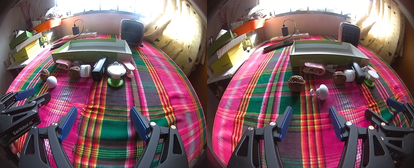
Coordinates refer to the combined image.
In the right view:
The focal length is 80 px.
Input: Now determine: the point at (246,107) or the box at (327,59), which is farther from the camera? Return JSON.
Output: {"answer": "box at (327,59)"}
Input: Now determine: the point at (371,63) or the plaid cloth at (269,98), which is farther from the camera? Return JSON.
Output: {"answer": "point at (371,63)"}
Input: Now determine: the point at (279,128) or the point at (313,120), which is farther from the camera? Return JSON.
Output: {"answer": "point at (313,120)"}
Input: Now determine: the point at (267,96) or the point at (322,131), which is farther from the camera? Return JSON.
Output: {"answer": "point at (267,96)"}
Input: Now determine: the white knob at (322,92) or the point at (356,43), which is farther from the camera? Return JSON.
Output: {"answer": "point at (356,43)"}
